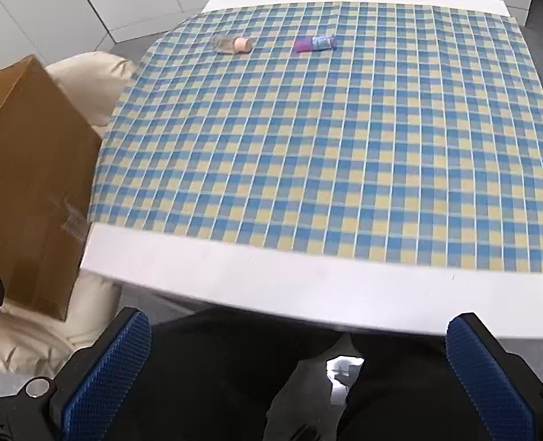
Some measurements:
From the camera, how far is the white table located at (324, 286) in inches?
12.7 in
Of the purple tube located at (316, 44) and the open cardboard box located at (0, 188), is the latter farther from the camera? Reply YES or NO.
NO
Looking at this photo, is the peach cap located at (239, 43) or the spot at (484, 102) farther from where the picture was taken?
The peach cap located at (239, 43)
Which is farther out, the spot at (52, 194) or the spot at (21, 125)?
The spot at (52, 194)
When you look at this picture and think about how far things are from the camera, which would you say is nearer, the spot at (515, 44) or the spot at (531, 349)?
The spot at (515, 44)
Checking: how far is the spot at (229, 121) from my camera right now in inches?
17.1 in
